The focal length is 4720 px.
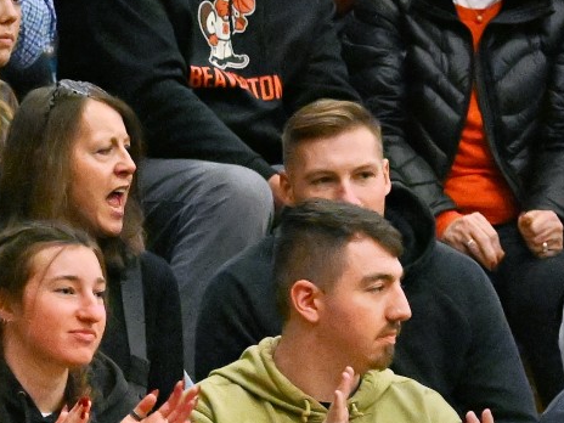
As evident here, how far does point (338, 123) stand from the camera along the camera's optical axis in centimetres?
1134

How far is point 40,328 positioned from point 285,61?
12.4 feet

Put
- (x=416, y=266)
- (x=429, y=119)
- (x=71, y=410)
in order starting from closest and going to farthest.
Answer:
(x=71, y=410), (x=416, y=266), (x=429, y=119)

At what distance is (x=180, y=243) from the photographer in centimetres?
1211

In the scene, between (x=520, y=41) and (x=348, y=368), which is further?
(x=520, y=41)

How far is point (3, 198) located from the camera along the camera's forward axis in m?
10.8

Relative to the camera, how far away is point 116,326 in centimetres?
1057

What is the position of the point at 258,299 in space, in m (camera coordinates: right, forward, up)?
(-0.05, 10.86, -0.20)

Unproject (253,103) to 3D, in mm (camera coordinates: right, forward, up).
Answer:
(-79, 13023, 296)

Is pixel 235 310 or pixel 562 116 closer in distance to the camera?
pixel 235 310

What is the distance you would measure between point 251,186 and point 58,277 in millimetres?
2522

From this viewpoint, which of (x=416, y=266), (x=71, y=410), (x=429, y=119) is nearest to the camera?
(x=71, y=410)

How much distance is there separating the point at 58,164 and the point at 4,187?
19cm

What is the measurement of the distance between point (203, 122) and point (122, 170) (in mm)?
1762

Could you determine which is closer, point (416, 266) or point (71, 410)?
point (71, 410)

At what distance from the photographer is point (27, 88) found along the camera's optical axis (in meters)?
13.3

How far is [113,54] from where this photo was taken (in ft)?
41.7

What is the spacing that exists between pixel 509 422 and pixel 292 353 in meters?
1.03

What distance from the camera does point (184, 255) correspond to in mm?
12059

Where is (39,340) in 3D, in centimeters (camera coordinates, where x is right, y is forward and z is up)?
(-49, 951, -26)

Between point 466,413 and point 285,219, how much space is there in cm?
90

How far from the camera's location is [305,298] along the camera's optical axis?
33.0 feet

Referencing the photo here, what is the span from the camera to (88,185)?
10.7 metres
